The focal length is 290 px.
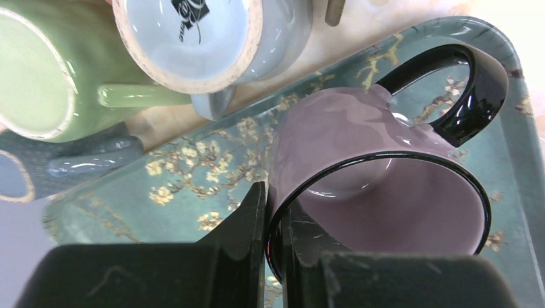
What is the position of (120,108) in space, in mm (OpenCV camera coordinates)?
(-99, -30, 188)

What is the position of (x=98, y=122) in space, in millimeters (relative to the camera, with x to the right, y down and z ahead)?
(-107, -20, 178)

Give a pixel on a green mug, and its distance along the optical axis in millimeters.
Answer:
(23, 68), 154 millimeters

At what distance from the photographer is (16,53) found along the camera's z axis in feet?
0.495

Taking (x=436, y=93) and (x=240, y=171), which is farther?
(x=240, y=171)

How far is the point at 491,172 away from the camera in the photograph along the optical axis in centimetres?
20.6

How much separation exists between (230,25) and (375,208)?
119 mm

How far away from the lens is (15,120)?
169 millimetres

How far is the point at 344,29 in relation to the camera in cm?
19.3

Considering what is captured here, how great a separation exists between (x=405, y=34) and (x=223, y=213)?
0.663ft

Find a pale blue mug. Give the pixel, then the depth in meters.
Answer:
(205, 35), 0.126 meters

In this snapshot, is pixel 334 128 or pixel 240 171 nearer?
pixel 334 128

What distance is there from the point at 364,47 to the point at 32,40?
0.189m

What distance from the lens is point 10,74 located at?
15.8 centimetres

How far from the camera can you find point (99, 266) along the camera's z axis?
1.28 inches

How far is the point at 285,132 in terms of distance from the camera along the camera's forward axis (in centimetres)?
12.9

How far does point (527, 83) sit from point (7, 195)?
1.164 ft

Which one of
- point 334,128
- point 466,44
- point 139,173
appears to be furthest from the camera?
point 139,173

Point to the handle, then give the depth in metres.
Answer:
(468, 89), 0.096 metres

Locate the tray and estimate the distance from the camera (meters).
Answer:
(184, 173), 0.262 meters

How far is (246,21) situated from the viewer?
11.5 centimetres

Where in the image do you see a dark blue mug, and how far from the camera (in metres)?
(9, 176), 0.192 metres
